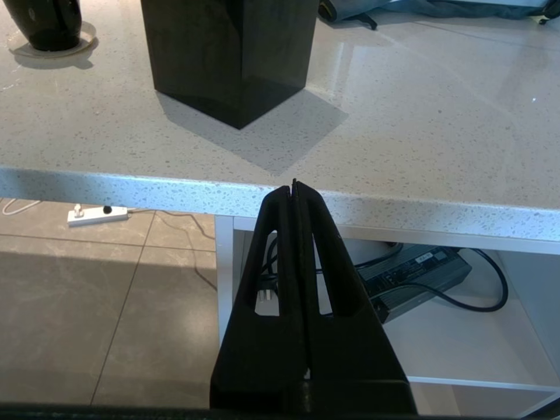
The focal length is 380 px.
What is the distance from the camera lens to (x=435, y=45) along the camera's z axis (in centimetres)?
61.6

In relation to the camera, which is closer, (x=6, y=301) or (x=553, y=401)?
(x=553, y=401)

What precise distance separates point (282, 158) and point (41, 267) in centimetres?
113.7

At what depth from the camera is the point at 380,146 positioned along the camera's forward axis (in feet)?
1.305

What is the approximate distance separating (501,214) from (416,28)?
0.446 m

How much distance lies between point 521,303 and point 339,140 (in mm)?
587

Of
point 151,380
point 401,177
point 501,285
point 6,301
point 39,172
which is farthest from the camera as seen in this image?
point 6,301

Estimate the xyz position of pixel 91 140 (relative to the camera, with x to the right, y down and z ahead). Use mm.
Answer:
(-184, -68, 357)

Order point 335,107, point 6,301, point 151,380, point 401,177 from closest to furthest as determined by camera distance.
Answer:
point 401,177 < point 335,107 < point 151,380 < point 6,301

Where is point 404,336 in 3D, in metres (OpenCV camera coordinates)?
(0.220, 0.225, 0.672)

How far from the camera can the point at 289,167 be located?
0.356 metres

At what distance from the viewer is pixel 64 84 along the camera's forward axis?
42.7 centimetres

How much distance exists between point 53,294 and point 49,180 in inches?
37.73

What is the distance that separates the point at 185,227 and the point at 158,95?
0.944m

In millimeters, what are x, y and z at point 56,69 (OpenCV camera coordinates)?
(-277, -174, 449)

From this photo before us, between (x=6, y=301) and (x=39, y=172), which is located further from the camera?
(x=6, y=301)

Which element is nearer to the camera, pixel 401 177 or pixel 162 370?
pixel 401 177

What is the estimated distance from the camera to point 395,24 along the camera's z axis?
66.7 cm

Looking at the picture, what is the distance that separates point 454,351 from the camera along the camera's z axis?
2.176 ft

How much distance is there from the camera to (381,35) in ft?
2.049

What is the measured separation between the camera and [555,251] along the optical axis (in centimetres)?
39.1

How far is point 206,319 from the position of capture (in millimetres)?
1087

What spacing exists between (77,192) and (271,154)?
183mm
